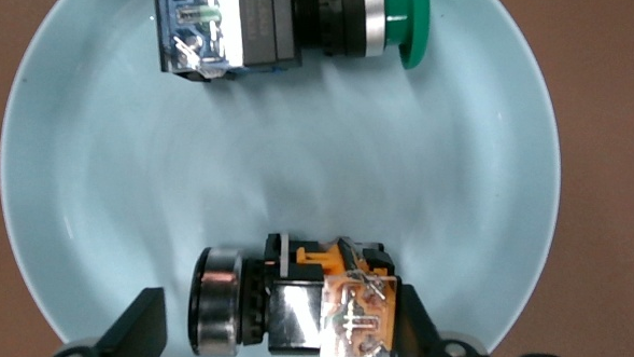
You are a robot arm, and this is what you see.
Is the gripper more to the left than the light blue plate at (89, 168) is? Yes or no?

no

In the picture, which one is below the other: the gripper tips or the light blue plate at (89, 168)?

the gripper tips

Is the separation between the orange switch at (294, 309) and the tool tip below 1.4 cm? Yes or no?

no

